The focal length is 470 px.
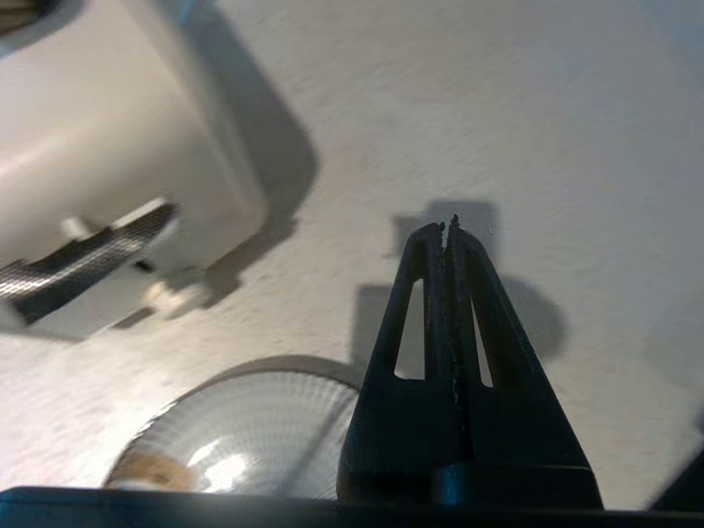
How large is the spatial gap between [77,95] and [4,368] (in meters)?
0.214

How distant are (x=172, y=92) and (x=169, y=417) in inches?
7.40

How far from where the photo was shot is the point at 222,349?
30.9cm

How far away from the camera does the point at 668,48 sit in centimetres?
39.0

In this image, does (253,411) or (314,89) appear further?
(314,89)

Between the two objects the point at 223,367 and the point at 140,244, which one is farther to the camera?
the point at 223,367

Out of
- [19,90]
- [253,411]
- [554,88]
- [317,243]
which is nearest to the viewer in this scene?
[19,90]

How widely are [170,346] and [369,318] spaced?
129mm

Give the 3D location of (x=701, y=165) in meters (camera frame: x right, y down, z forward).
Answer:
(0.313, -0.089, 0.388)

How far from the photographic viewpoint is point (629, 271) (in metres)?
0.360

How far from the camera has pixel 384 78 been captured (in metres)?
0.362

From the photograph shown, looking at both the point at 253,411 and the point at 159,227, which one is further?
the point at 253,411

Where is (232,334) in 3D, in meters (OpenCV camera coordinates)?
(-0.076, 0.046, 0.311)

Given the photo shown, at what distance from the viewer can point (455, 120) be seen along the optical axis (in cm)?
36.2

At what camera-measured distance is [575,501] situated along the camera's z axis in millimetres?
64

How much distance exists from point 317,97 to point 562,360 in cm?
27.0

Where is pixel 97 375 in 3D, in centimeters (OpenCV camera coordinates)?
(-15.3, 6.7, 29.6)

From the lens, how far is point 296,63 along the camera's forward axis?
0.355 metres

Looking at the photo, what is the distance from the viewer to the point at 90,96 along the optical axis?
0.154m

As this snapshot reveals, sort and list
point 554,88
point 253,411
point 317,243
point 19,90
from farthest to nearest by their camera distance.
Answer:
point 554,88
point 317,243
point 253,411
point 19,90

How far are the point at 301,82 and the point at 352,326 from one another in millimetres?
184

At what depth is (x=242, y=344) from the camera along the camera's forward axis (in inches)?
12.23

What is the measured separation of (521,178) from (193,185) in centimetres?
26.6
